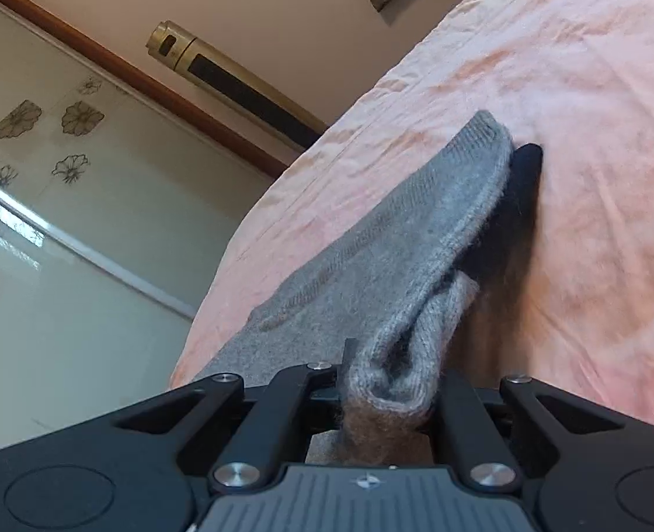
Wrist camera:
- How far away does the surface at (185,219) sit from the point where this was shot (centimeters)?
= 133.4
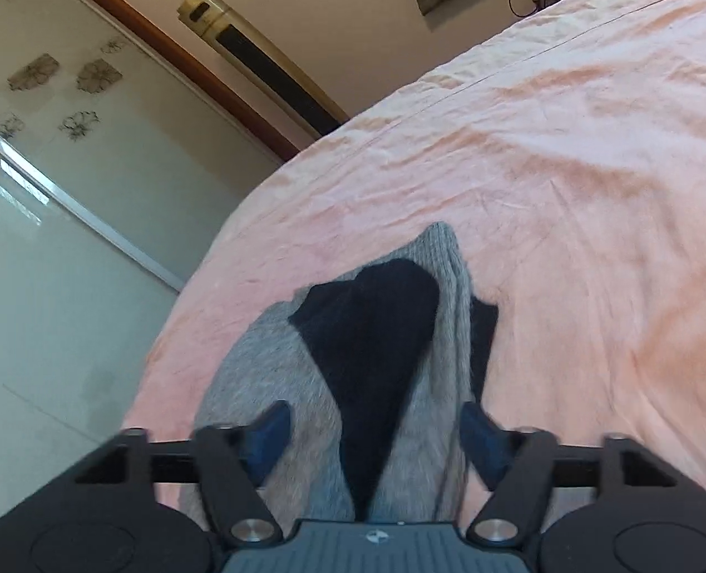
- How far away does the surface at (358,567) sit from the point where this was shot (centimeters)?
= 4.8
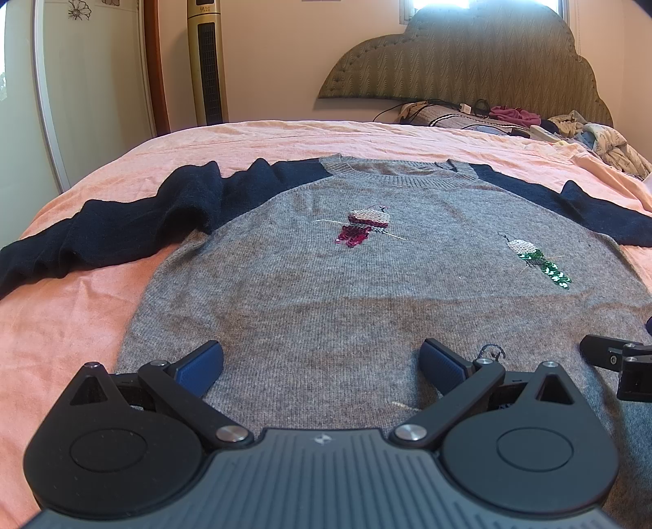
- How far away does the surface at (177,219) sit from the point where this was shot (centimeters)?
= 20.4
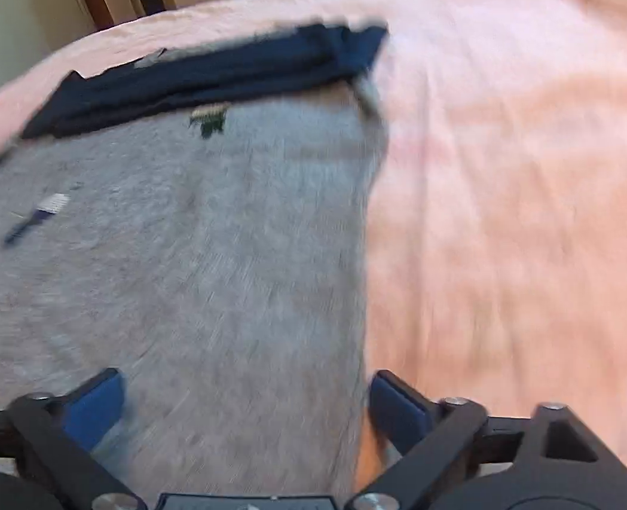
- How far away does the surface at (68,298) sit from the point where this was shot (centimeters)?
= 21.3
